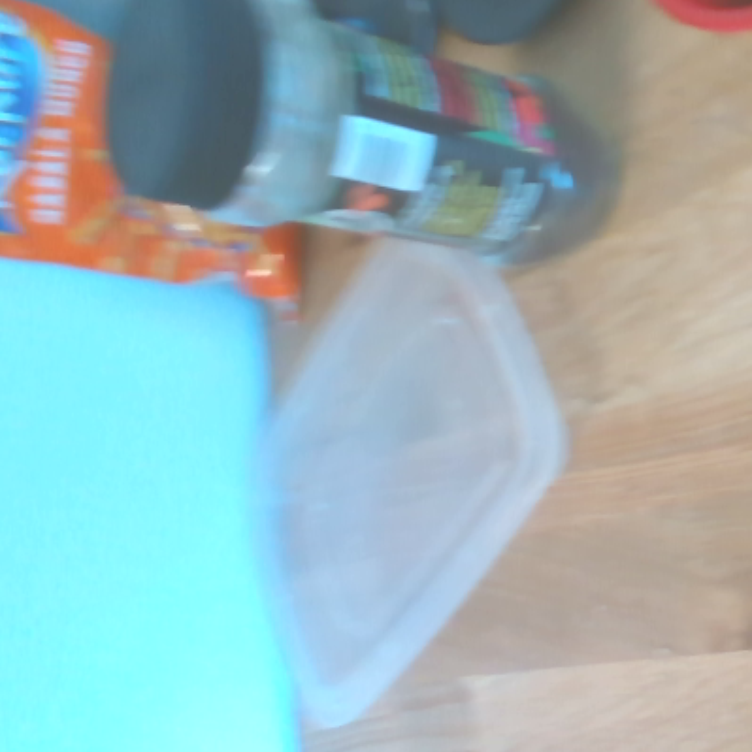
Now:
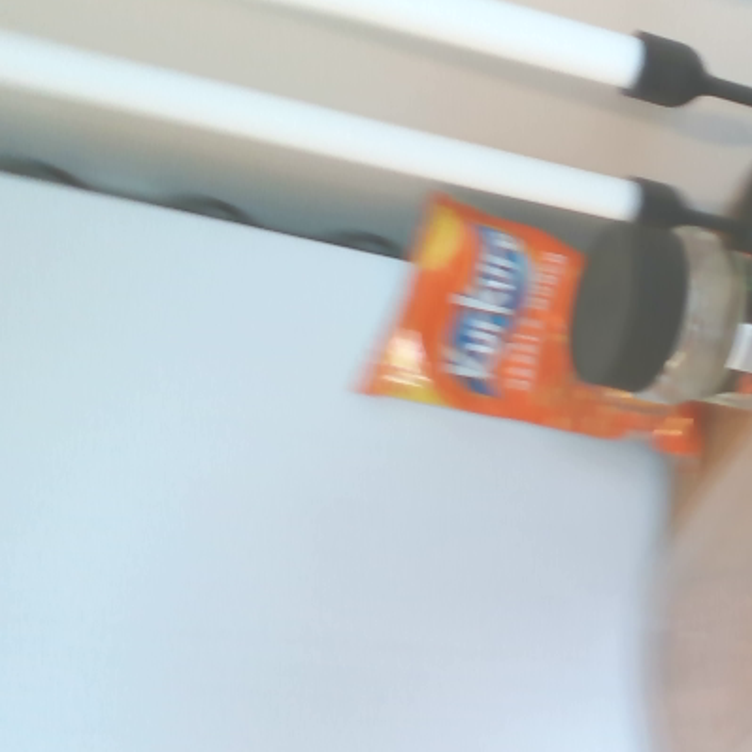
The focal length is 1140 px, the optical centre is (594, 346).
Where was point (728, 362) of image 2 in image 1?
[335, 168]
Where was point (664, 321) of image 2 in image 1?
[239, 112]
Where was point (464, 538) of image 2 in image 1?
[0, 419]
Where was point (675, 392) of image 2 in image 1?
[268, 209]
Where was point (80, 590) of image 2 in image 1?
out of view
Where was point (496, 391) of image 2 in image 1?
[17, 225]
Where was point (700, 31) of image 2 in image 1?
out of view
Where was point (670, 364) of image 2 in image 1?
[255, 170]
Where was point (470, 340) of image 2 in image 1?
out of view
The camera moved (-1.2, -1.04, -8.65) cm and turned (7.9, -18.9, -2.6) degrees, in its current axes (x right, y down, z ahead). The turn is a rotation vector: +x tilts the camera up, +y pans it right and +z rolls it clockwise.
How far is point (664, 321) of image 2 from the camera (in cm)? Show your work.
Match in image 1: (239, 112)
Lens distortion: small
With the camera's turn undone = (239, 112) rotated by (-7.9, 18.9, 2.6) degrees = (636, 274)
Parallax in y = 274 − 321 = -47 px
Pixels from centre = 274 − 346 = -72 px
Depth = (focal length × move down − pixels from centre × move ahead) / parallax = (1140 × (-1.04) − (-72) × (-8.65)) / (-47) = (-1185.6 − 622.8) / (-47) = -1808.4 / (-47) = 38.5 cm
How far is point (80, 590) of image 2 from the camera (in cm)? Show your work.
Match in image 1: out of view, so can't triangulate
Depth by eye ≈ 52.0 cm
